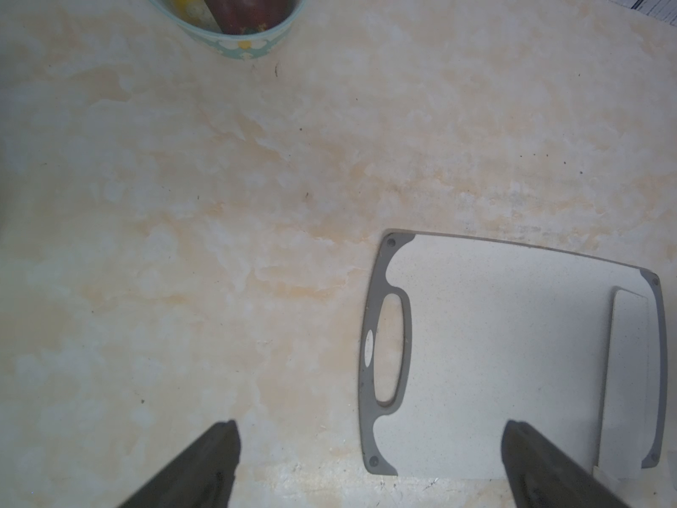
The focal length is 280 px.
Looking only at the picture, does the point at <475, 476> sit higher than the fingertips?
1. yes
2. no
2.
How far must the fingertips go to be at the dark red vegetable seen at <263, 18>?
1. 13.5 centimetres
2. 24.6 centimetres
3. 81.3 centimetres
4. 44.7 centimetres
2.
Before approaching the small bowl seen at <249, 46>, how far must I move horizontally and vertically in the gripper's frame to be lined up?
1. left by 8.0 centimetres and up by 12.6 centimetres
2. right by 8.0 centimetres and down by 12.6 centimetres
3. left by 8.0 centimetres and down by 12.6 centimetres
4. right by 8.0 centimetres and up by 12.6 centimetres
1.
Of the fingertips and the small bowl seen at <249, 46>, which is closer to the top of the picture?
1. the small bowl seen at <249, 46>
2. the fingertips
1.
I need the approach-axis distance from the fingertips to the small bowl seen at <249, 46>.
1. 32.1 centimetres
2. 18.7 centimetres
2.
